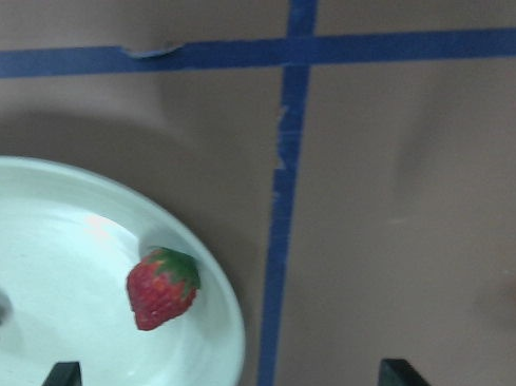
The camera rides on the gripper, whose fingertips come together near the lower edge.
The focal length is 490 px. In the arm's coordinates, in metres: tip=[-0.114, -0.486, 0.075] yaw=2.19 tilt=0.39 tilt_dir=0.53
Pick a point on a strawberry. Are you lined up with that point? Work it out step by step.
Strawberry: pixel (161, 285)
Where the gripper would land: (227, 274)
Offset right in the image: about -0.027 m
Offset up in the image: about -0.007 m
Image right, in the arm's axes = (cos(yaw), sin(yaw)) = (cos(2.19), sin(2.19)) = (-0.580, 0.814)
Image up, in the arm's axes = (-sin(yaw), cos(yaw)) = (-0.814, -0.580)
Move = offset right * image right + offset up * image up = -0.027 * (-0.580, 0.814) + (-0.007) * (-0.814, -0.580) = (0.021, -0.018) m
Goal = tip + move = (-0.114, -0.486) + (0.021, -0.018) = (-0.093, -0.504) m
Length of the move = sqrt(0.021^2 + (-0.018)^2) = 0.028 m
Lined up (within 0.02 m)? 0.028 >= 0.02, so no
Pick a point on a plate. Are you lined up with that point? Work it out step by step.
Plate: pixel (42, 237)
Where the gripper would land: (227, 274)
Offset right in the image: about -0.081 m
Offset up in the image: about 0.005 m
Image right, in the arm's axes = (cos(yaw), sin(yaw)) = (cos(2.19), sin(2.19)) = (-0.580, 0.814)
Image up, in the arm's axes = (-sin(yaw), cos(yaw)) = (-0.814, -0.580)
Move = offset right * image right + offset up * image up = -0.081 * (-0.580, 0.814) + 0.005 * (-0.814, -0.580) = (0.043, -0.069) m
Goal = tip + move = (-0.114, -0.486) + (0.043, -0.069) = (-0.071, -0.555) m
Length of the move = sqrt(0.043^2 + (-0.069)^2) = 0.081 m
Lined up (within 0.02 m)? 0.081 >= 0.02, so no
